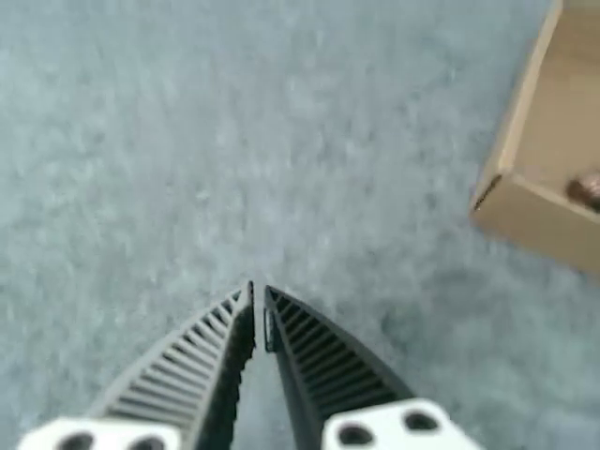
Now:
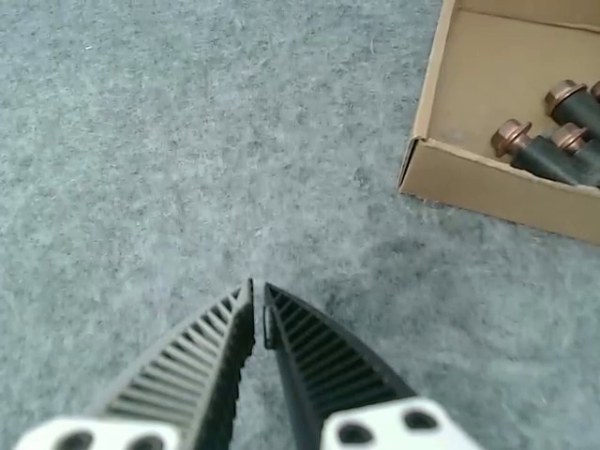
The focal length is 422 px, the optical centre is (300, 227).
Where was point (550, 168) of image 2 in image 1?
out of view
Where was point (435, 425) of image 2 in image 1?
on the gripper
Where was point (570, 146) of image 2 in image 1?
out of view
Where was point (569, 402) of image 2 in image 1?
out of view
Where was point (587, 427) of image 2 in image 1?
out of view
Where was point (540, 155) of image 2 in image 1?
out of view
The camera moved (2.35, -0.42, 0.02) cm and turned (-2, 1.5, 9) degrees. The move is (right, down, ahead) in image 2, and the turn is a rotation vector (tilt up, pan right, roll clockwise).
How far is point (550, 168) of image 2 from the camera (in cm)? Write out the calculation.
Same point in image 1: out of view, so can't triangulate
Depth: about 18.2 cm
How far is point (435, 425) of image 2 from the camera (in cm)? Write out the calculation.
Same point in image 1: it moves with the camera, so can't triangulate
Depth: about 7.8 cm
